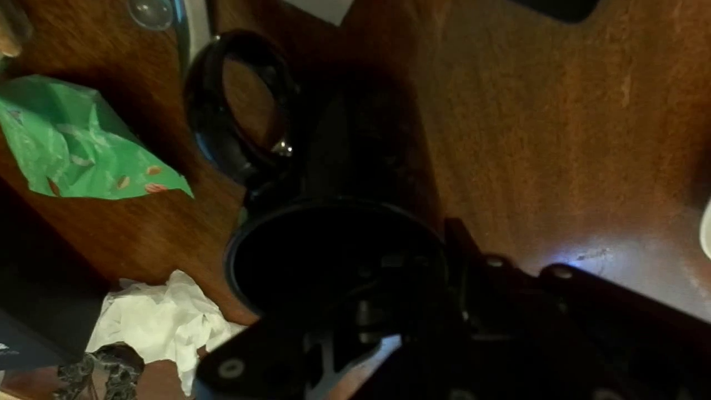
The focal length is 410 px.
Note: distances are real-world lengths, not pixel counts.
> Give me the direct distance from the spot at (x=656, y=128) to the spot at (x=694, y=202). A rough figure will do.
88 millimeters
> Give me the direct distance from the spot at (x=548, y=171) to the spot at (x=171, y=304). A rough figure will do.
303 millimeters
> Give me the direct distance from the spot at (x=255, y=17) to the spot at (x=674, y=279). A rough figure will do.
393 millimeters
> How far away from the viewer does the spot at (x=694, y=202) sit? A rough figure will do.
278 millimeters
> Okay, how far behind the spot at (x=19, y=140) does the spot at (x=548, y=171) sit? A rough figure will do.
52 millimeters
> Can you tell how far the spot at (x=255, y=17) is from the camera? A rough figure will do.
178 millimeters
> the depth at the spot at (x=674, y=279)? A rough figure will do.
354 millimeters
